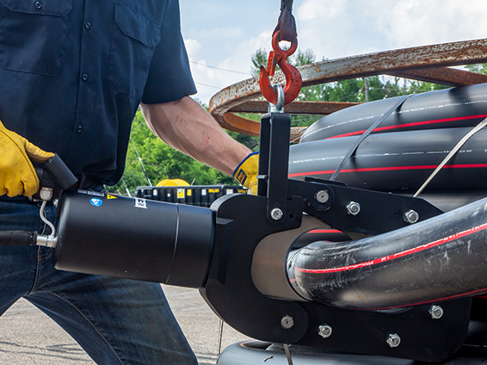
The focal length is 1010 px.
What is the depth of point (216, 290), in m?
2.549
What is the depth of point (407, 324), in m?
2.658
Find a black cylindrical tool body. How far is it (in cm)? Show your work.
Position in the image: (133, 238)
Opposite edges: (58, 228), (211, 249)
Span in the image = √((211 - 58)² + (249 - 228)²) = 154 px
Real span ≈ 38.4 cm
Distance = focal length · real span / span in the image = 1010 · 38.4 / 154 = 251.8 cm
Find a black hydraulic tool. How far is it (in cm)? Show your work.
Position in the image: (291, 224)
Opposite edges: (221, 198), (448, 355)
Span in the image = √((448 - 221)² + (355 - 198)²) = 276 px
Real span ≈ 71.1 cm
Distance = focal length · real span / span in the image = 1010 · 71.1 / 276 = 260.2 cm
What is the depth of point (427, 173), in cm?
305.3
